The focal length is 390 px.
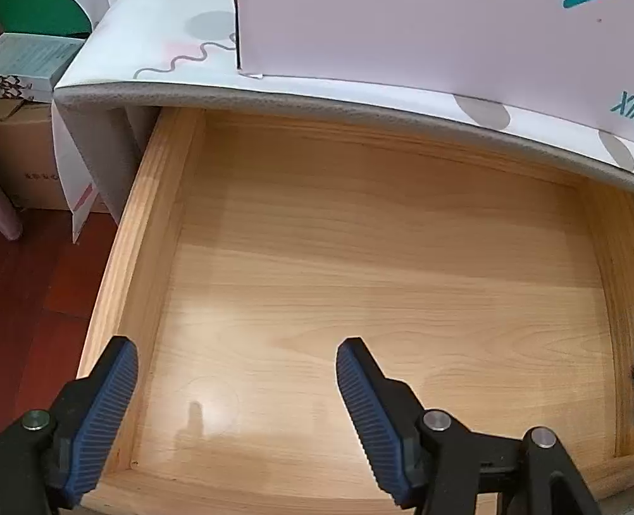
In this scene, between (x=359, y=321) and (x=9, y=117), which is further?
(x=9, y=117)

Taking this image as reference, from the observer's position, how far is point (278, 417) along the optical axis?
0.724ft

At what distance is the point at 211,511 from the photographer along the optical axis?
0.13 metres

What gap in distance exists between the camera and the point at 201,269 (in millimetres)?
253

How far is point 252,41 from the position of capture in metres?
0.14

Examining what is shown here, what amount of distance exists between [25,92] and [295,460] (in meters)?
0.57

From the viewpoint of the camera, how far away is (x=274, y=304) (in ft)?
0.82

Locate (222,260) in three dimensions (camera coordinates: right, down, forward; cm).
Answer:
(-6.4, 0.3, 25.8)

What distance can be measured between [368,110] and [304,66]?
32 millimetres

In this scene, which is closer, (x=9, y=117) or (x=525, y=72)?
(x=525, y=72)

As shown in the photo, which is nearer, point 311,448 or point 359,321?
point 311,448

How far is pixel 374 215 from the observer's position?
0.964 ft

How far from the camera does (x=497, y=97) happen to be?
6.47 inches

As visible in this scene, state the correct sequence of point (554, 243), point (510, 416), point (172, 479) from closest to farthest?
1. point (172, 479)
2. point (510, 416)
3. point (554, 243)

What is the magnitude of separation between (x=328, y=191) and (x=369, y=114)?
144 mm

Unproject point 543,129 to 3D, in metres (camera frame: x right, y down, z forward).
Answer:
(0.119, -0.061, 0.167)

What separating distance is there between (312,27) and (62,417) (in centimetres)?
15.1

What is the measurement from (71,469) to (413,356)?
0.23 metres

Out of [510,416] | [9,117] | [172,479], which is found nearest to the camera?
[172,479]

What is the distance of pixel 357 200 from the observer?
11.70 inches

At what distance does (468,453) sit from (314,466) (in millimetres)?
166

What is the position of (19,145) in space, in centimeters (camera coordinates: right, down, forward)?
(-42.6, -16.4, 42.7)

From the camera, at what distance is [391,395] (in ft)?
0.30
